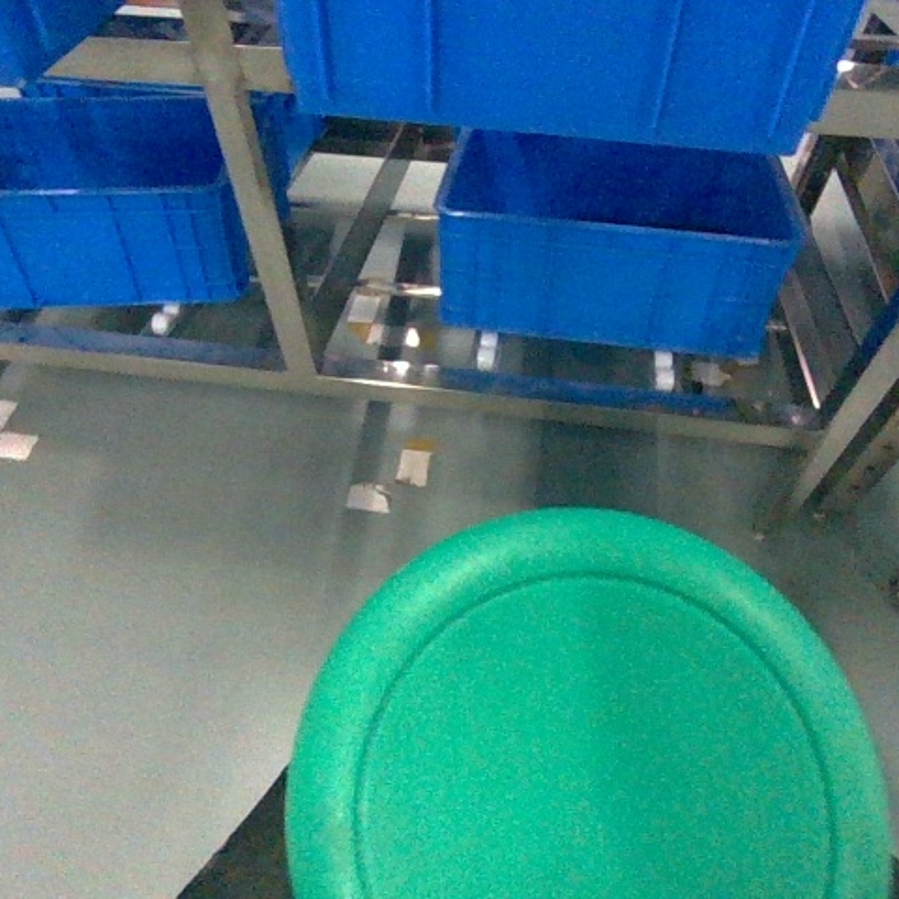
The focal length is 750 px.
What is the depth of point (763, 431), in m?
0.91
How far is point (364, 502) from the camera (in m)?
1.17
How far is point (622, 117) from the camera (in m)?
0.46
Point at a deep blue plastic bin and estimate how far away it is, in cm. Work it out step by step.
Position in the image: (540, 238)
Edge pixels: (441, 228), (792, 260)
Span in pixels = √((792 - 441)² + (260 - 228)²) = 352 px
Real span ≈ 41.0 cm
Distance from the camera = focal length · real span / span in pixels = 750 · 41.0 / 352 = 87.4 cm
